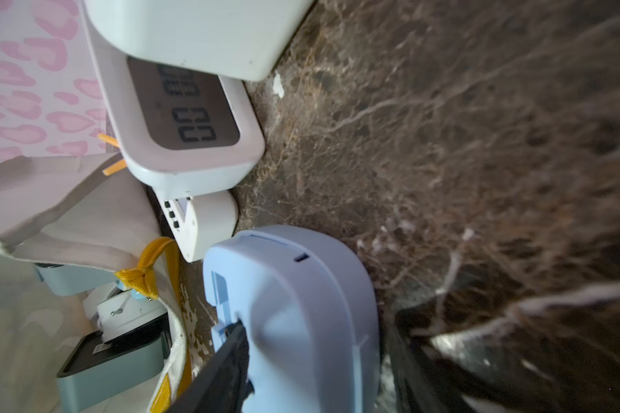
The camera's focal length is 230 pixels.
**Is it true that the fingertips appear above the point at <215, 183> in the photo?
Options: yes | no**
no

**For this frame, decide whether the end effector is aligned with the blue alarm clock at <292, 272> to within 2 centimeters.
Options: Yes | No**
No

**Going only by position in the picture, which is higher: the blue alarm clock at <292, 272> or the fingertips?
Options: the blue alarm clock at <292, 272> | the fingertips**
the blue alarm clock at <292, 272>

